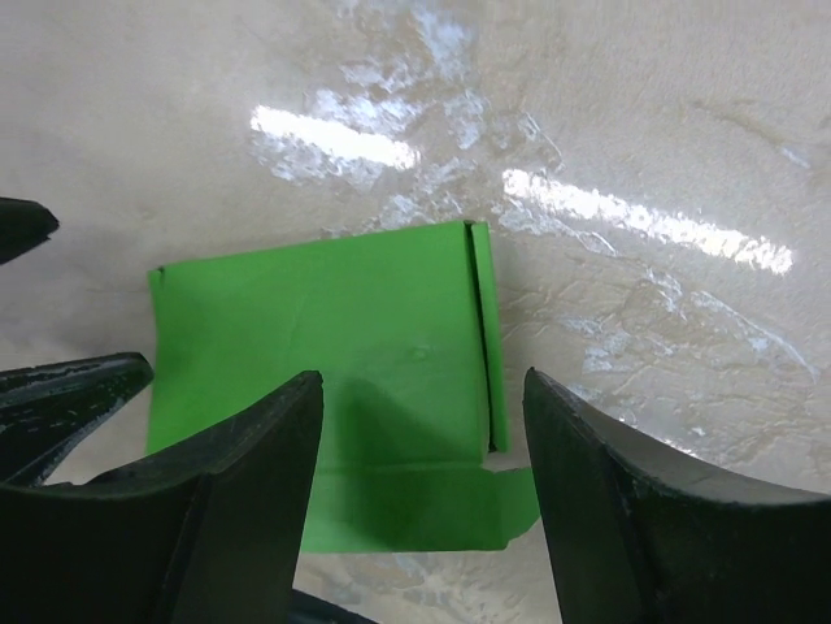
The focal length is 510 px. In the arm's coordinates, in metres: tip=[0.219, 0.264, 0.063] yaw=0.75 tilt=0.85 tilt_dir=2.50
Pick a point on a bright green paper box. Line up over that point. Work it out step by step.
Bright green paper box: pixel (387, 312)
Spot straight below the gripper: (429, 374)
Error right in the picture ≈ -0.015 m
Error up in the picture ≈ 0.019 m
Picture right, in the arm's axes = (cos(yaw), sin(yaw)) = (cos(0.75), sin(0.75)) = (0.732, 0.682)
Picture up, in the arm's axes = (-sin(yaw), cos(yaw)) = (-0.682, 0.732)
Move = error right · picture right + error up · picture up = -0.015 · (0.732, 0.682) + 0.019 · (-0.682, 0.732) = (-0.024, 0.004) m
New position = tip + move = (0.219, 0.264) + (-0.024, 0.004) = (0.195, 0.268) m
Length of the move = √((-0.024)² + 0.004²) = 0.024 m
Lined up before the move (within 0.02 m)? 0.024 ≥ 0.02, so no
